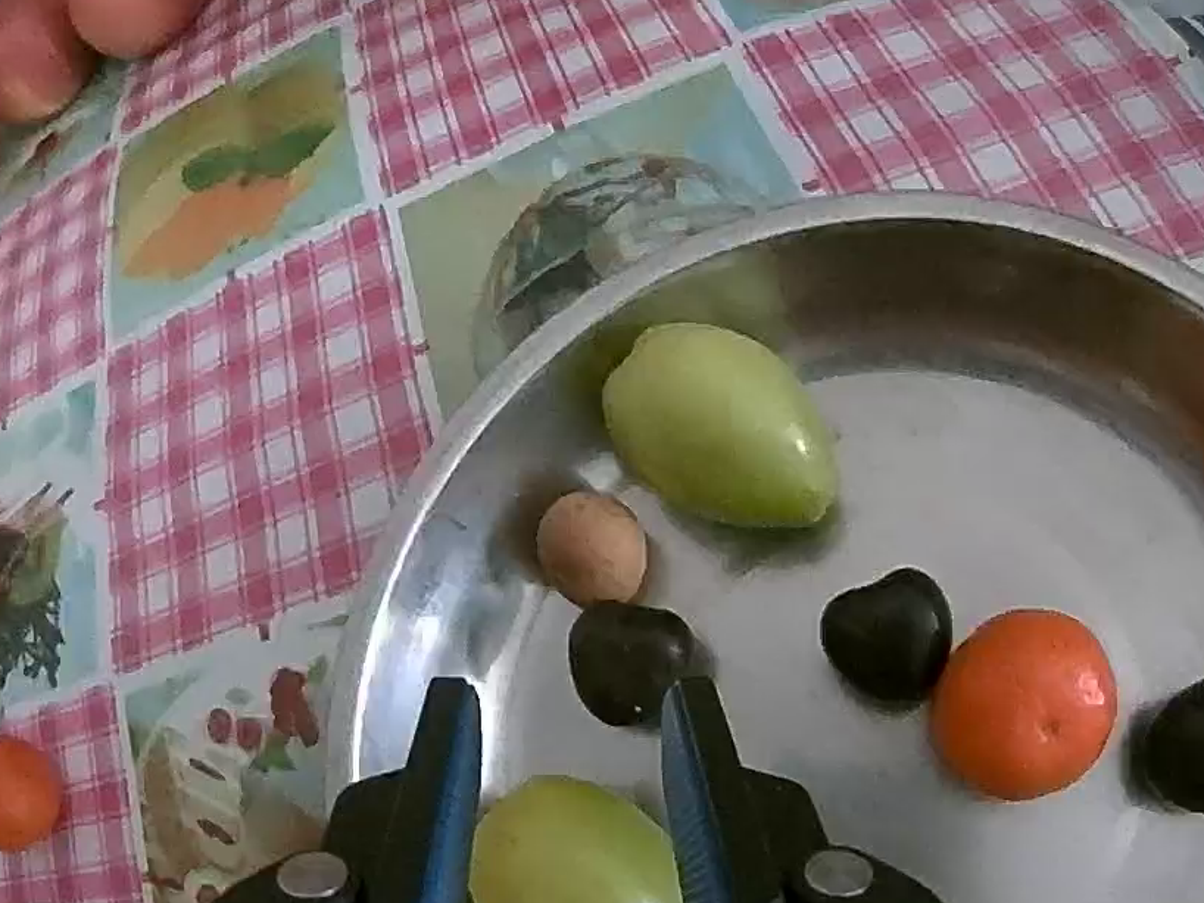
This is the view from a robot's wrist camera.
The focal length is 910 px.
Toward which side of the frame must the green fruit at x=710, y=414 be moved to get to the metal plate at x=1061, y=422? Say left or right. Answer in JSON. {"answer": "right"}
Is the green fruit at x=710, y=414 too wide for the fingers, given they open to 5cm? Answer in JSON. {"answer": false}
